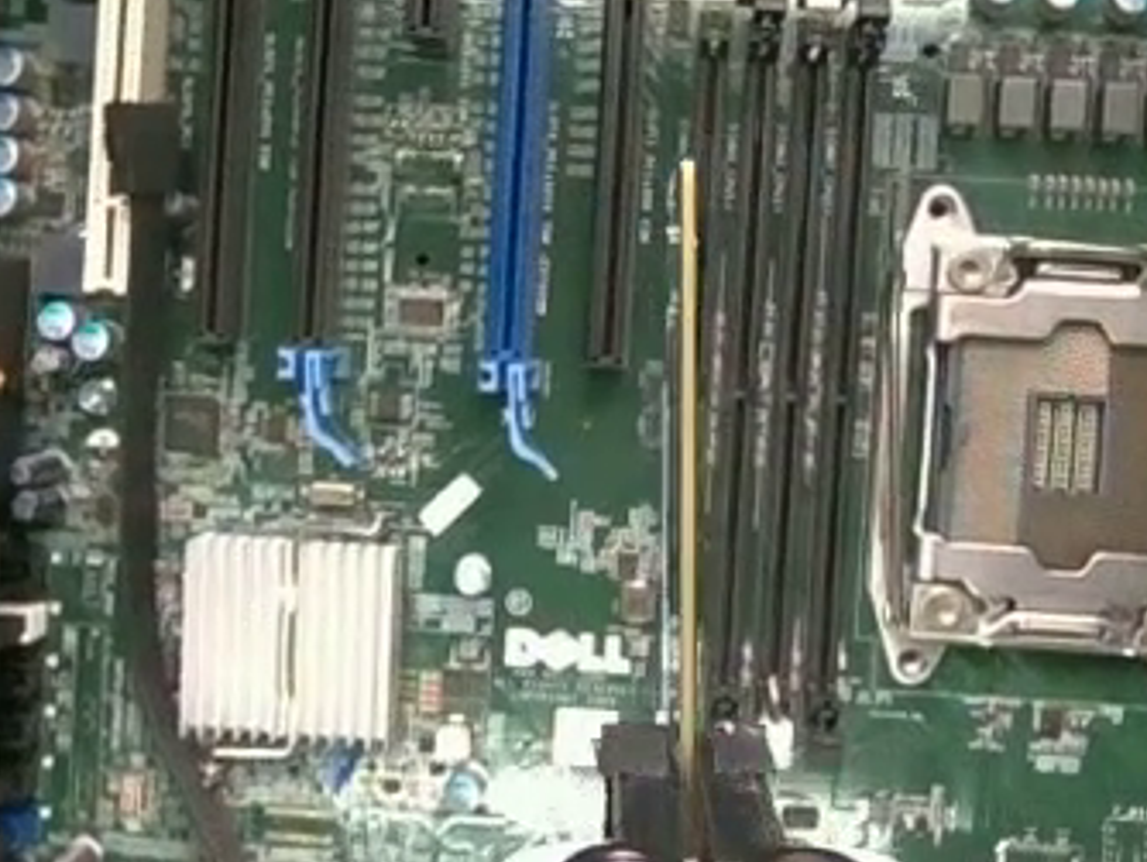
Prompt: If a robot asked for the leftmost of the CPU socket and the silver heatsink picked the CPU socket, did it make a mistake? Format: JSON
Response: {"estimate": "yes"}

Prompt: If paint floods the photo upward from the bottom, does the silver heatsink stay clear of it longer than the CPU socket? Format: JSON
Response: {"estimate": "no"}

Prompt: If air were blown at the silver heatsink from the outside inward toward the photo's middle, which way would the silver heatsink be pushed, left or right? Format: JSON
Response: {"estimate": "right"}

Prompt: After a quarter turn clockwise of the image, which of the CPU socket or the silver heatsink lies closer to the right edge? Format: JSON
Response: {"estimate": "the CPU socket"}

